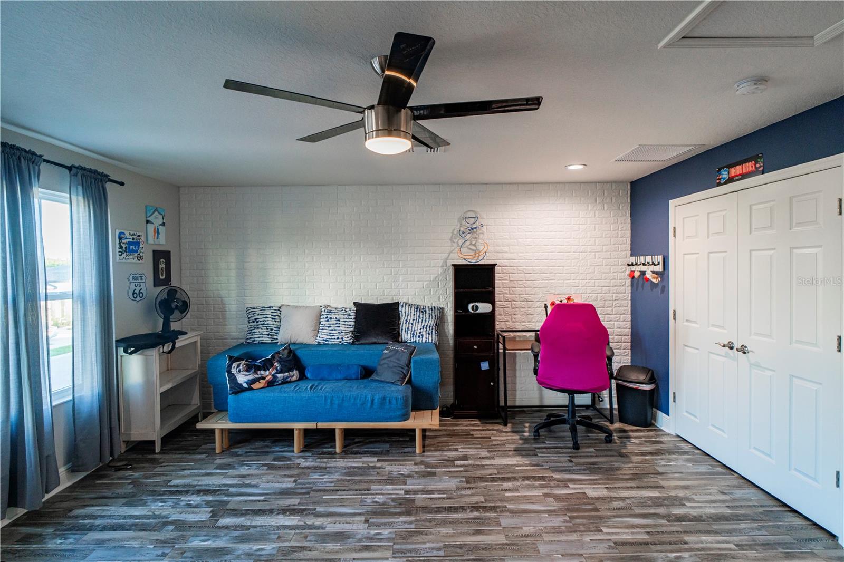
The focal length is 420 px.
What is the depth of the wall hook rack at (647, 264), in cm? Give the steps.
Endpoints: (627, 265), (663, 263)
Physical size ≈ 37.6 cm
Size in pixels = √((663 - 627)² + (265 - 263)²) = 36 px
Depth = focal length · physical size / size in pixels = 420 · 37.6 / 36 = 438.7 cm
